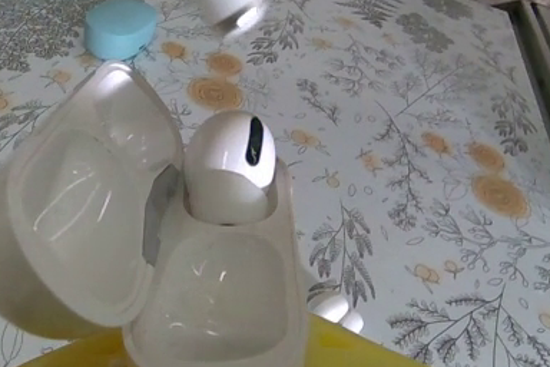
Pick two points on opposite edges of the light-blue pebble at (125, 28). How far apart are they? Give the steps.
Real size ~ 5.1 cm
Opposite edges: (85, 28), (155, 28)
Apparent size = 155 - 85 = 70 px
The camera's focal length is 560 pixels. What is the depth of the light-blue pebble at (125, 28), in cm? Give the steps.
Distance from the camera = focal length * real size / apparent size = 560 * 5.1 / 70 = 40.8 cm
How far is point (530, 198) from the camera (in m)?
0.376
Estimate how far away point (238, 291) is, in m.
0.067
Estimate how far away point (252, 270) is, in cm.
7.0
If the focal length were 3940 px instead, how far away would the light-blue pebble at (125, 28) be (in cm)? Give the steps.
Distance from the camera = focal length * real size / apparent size = 3940 * 5.1 / 70 = 287.1 cm
